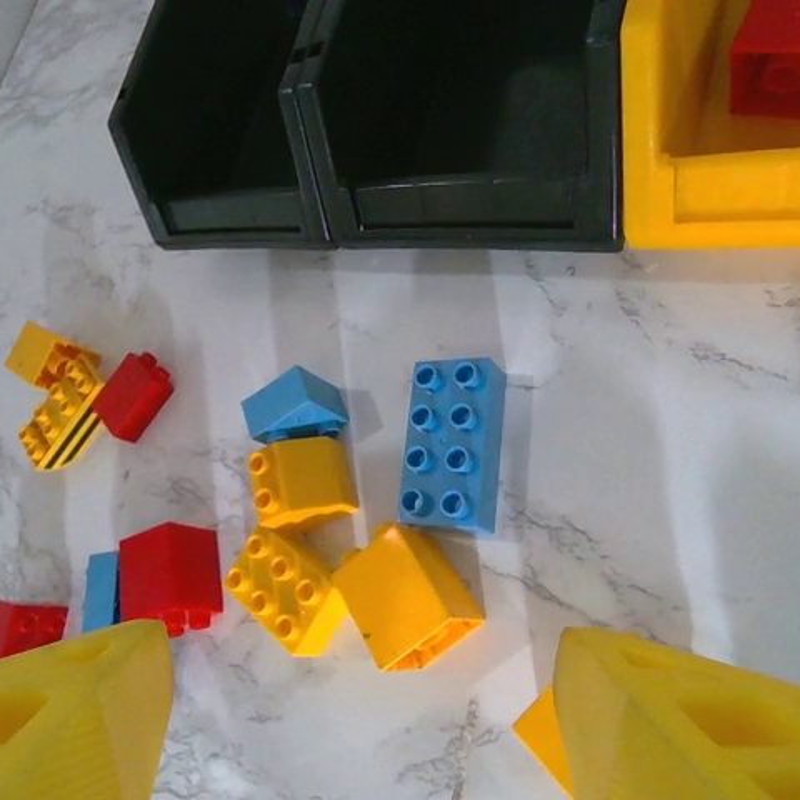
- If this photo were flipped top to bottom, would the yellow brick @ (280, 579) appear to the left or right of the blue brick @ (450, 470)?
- left
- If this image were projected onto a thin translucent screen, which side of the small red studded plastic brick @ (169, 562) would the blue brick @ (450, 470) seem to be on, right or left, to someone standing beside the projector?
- right
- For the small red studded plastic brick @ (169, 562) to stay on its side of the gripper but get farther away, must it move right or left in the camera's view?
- left
